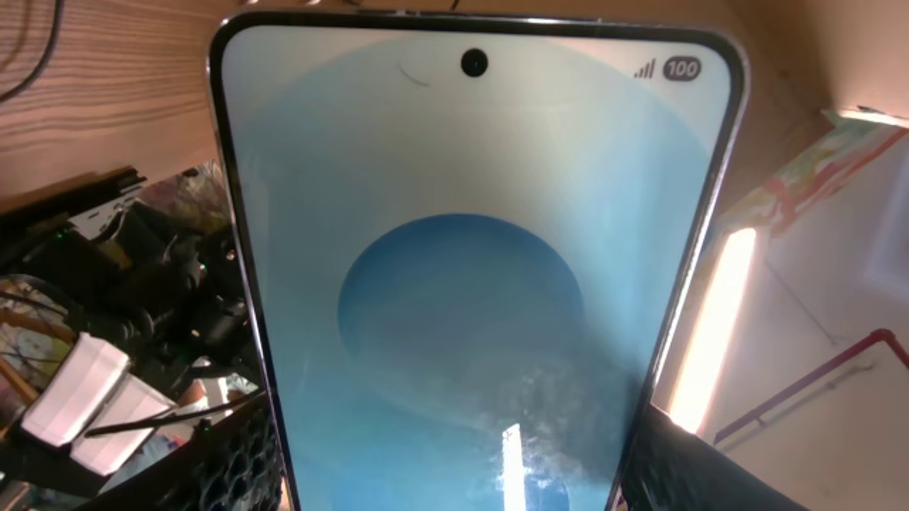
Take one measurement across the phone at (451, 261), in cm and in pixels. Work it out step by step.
Physical size ≈ 7.1 cm
Opposite edges: (242, 261), (692, 261)
Size in the image = 692 - 242 = 450 px
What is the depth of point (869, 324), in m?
2.05
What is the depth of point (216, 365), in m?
0.45
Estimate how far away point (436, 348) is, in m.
0.08
